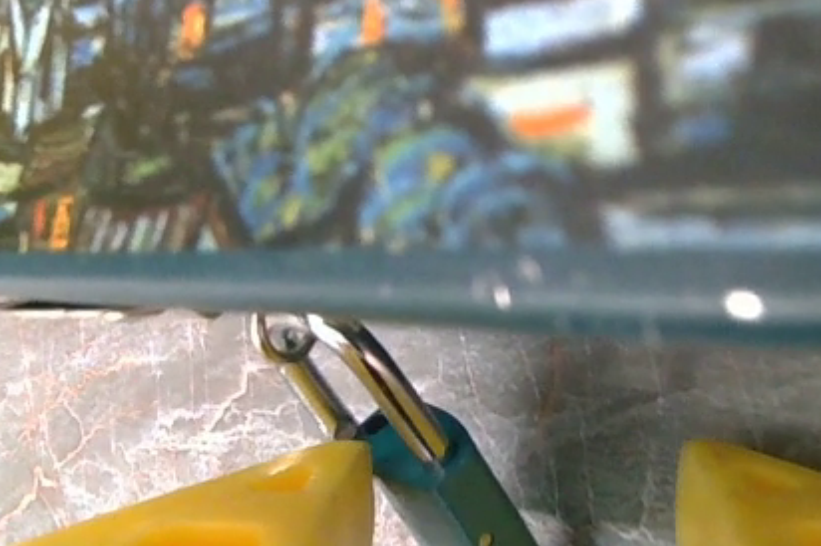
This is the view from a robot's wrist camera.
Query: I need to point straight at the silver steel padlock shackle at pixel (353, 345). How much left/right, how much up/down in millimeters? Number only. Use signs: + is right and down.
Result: [-20, -17]
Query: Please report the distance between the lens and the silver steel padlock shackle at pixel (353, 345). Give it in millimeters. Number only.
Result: 89
